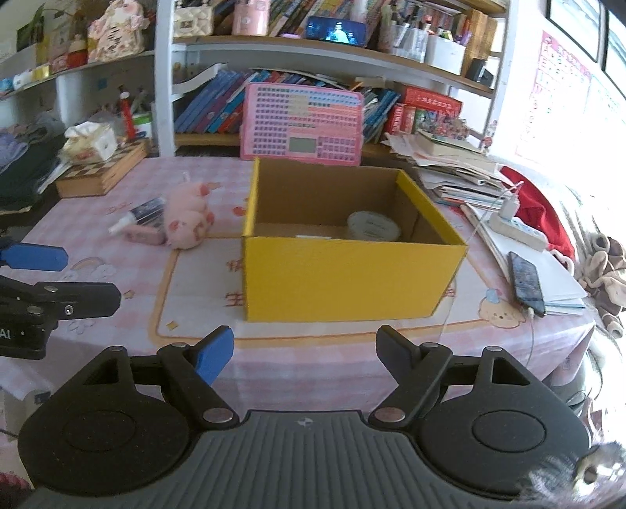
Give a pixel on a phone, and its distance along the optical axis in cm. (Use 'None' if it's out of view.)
(526, 282), 40.7 centimeters
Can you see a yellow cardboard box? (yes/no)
yes
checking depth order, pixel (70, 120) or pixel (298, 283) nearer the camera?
Pixel (298, 283) is the nearer one.
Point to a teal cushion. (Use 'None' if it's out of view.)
None
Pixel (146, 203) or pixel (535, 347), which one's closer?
Should be pixel (535, 347).
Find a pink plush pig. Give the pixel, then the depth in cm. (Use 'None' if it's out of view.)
(186, 221), 38.4 centimeters
